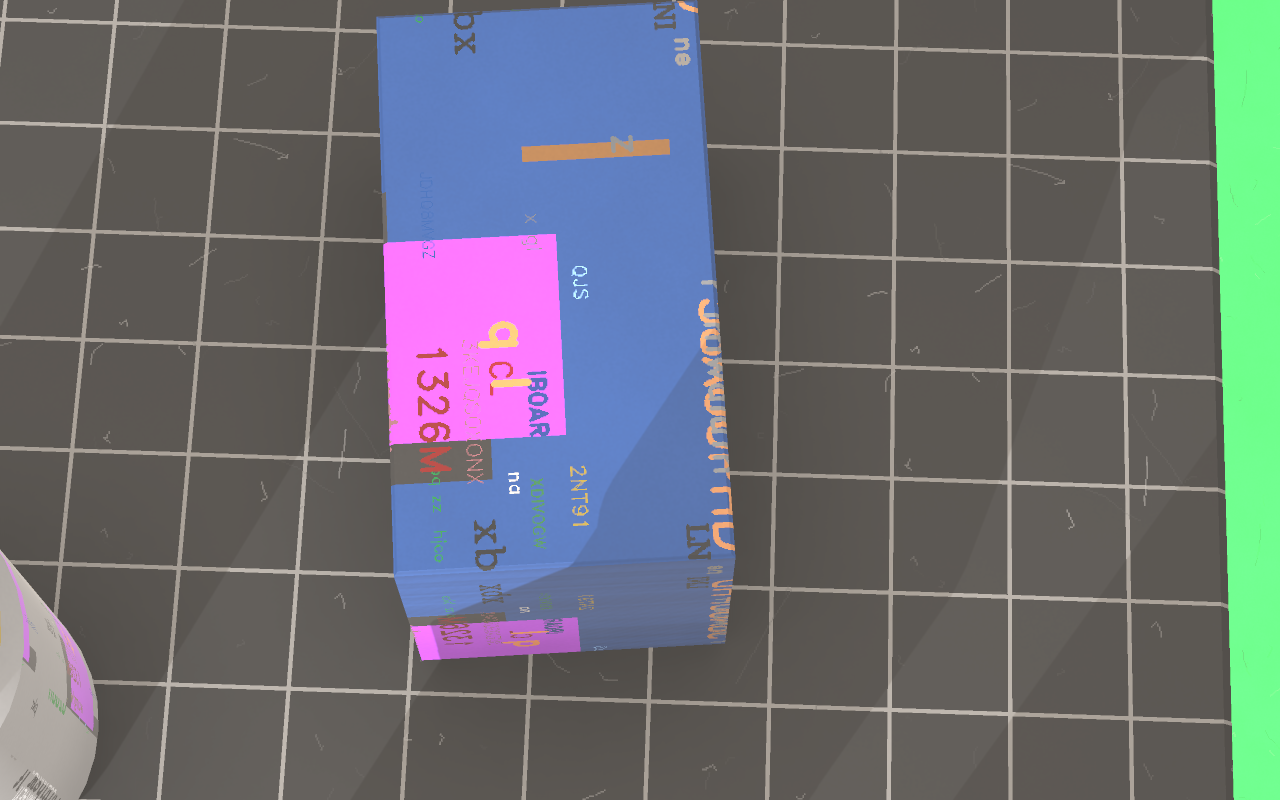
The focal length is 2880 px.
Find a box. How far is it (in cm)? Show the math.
Pixel: (553, 331)
Opposite edges: (386, 339), (718, 321)
Apparent size = sqrt((718 - 386)^2 + (339 - 321)^2) = 332 px
Actual size ≈ 6.3 cm
Distance from the camera = focal length * actual size / apparent size = 2880 * 6.3 / 332 = 54.7 cm
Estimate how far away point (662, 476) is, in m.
0.538
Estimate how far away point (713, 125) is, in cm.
63.8
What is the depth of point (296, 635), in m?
0.603
